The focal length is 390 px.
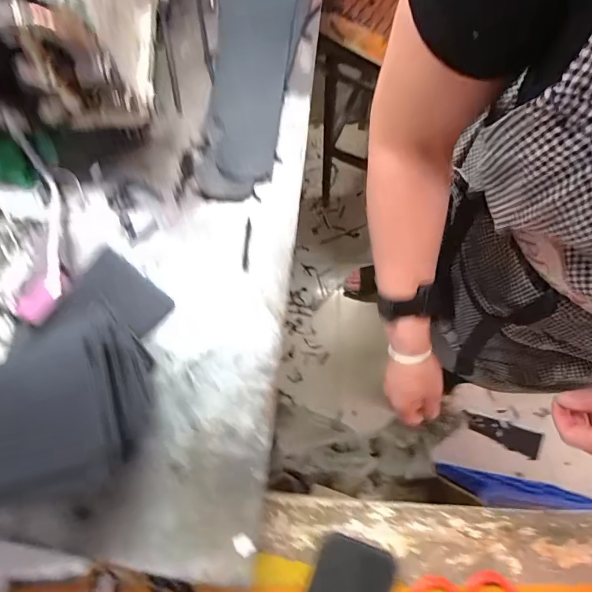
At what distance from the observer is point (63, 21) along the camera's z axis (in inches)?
13.21

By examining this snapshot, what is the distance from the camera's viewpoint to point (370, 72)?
2.223 ft

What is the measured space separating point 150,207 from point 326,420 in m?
0.786

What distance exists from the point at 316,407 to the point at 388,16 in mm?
879

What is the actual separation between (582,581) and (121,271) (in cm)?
54.4

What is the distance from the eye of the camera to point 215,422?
346 mm

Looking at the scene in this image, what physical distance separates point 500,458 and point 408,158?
1021 millimetres

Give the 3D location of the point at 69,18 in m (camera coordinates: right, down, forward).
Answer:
(-0.176, -0.216, 0.339)

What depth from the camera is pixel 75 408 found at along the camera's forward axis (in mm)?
303

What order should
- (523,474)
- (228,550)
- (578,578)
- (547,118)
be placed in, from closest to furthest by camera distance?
(547,118)
(228,550)
(578,578)
(523,474)

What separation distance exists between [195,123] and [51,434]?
322 mm

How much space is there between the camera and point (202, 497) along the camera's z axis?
1.062 feet

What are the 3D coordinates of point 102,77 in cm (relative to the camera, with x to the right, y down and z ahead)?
(-16.8, -18.9, 37.2)

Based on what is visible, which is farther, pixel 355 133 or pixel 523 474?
pixel 355 133

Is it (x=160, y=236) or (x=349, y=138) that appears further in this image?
(x=349, y=138)

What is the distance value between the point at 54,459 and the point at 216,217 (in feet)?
0.815

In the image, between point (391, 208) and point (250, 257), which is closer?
point (391, 208)

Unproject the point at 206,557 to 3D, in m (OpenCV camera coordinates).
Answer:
(-0.073, 0.216, 0.305)

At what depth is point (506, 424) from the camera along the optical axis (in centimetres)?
103.5

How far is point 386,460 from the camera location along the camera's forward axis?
84.1cm

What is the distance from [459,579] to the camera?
34.4 centimetres

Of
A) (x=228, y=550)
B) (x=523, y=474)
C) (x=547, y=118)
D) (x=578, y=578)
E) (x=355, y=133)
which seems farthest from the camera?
(x=355, y=133)

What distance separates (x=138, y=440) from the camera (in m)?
0.304
